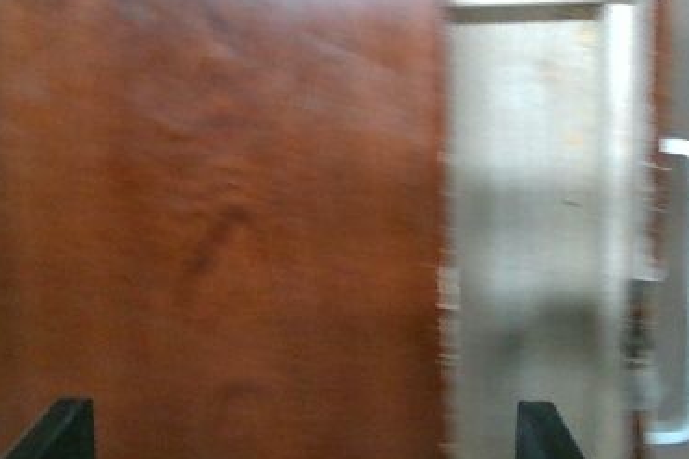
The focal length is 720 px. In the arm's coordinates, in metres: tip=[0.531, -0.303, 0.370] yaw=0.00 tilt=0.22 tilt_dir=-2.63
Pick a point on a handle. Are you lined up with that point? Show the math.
Handle: pixel (676, 430)
Going straight down, the gripper lands at: (399, 213)
Gap right in the picture ≈ 0.141 m
Gap up in the picture ≈ -0.134 m
Picture right, in the arm's axes = (cos(yaw), sin(yaw)) = (cos(0.00), sin(0.00)) = (1.000, 0.000)
Picture up, in the arm's axes = (-sin(yaw), cos(yaw)) = (0.000, 1.000)
Move = gap right × picture right + gap up × picture up = 0.141 × (1.000, 0.000) + (-0.134) × (0.000, 1.000) = (0.141, -0.134) m
New position = tip + move = (0.531, -0.303) + (0.141, -0.134) = (0.672, -0.437) m
Length of the move = √(0.141² + (-0.134)²) = 0.195 m
Lined up (within 0.02 m)? 0.195 ≥ 0.02, so no
